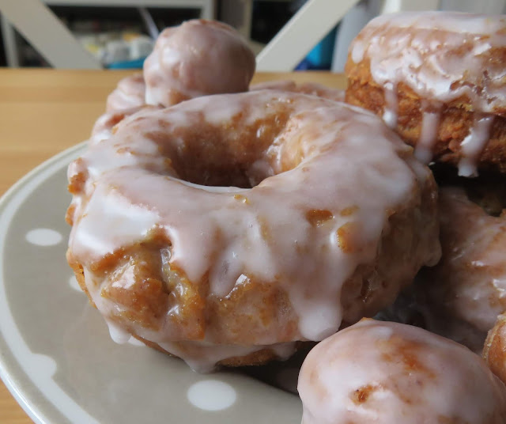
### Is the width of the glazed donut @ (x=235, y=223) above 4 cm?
Yes

